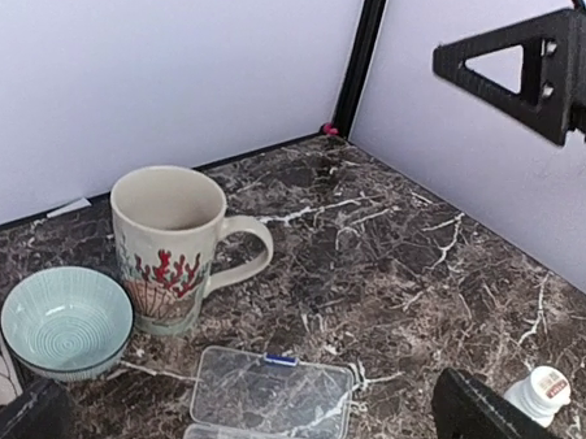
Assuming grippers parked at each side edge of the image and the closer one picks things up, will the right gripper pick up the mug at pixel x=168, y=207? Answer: no
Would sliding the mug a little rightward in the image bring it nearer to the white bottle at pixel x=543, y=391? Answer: yes
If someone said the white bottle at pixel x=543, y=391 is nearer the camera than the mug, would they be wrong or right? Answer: right
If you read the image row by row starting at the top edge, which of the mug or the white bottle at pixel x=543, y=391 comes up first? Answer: the mug
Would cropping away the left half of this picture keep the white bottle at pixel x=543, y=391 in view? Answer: yes
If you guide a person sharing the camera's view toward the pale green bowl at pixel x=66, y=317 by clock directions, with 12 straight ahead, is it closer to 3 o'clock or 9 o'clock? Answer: 9 o'clock
